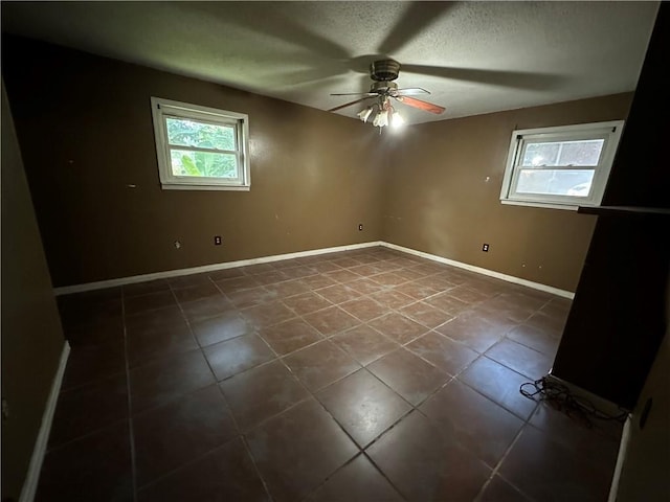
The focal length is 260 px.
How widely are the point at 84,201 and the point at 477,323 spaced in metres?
4.11

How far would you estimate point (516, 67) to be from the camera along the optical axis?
2.35 metres

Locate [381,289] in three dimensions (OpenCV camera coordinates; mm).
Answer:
(581, 476, 3291)

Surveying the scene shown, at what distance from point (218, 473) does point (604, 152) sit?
445cm

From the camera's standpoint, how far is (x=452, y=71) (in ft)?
8.27

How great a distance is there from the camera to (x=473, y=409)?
1547 millimetres

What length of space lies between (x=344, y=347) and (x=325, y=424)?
2.28 feet

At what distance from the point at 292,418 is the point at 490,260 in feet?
12.1

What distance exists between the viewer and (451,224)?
14.3 ft

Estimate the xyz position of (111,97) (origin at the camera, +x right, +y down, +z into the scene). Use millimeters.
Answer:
(-2250, -1544, 2658)

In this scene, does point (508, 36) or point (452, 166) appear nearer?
point (508, 36)

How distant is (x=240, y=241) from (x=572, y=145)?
4445 mm

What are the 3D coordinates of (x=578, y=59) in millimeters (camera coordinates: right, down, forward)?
(1961, -1548, 2127)

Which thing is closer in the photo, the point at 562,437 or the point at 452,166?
the point at 562,437

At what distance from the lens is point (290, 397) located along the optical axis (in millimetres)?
1565

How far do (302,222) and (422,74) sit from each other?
2.58m

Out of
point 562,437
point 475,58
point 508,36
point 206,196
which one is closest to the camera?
point 562,437

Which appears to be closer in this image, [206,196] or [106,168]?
[106,168]

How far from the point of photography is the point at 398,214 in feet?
16.9

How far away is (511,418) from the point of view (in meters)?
1.49

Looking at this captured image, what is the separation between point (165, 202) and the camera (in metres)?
3.14

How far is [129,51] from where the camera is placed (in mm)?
2422

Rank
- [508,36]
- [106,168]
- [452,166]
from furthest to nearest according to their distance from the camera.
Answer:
1. [452,166]
2. [106,168]
3. [508,36]
